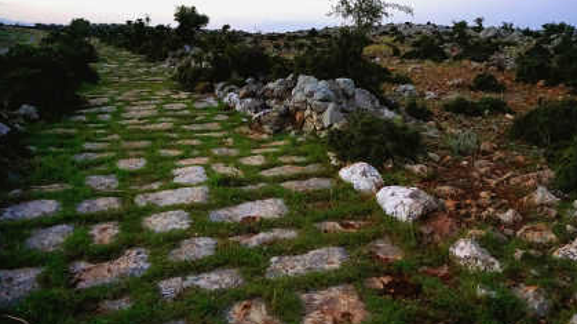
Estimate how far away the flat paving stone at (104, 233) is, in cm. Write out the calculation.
Edges: (89, 232), (119, 232)
Real size ≈ 30.2 cm
Size in the image = 119 - 89 = 30 px
Focal length ≈ 410 px
Distance = focal length * real size / size in the image = 410 * 30.2 / 30 = 412.7 cm
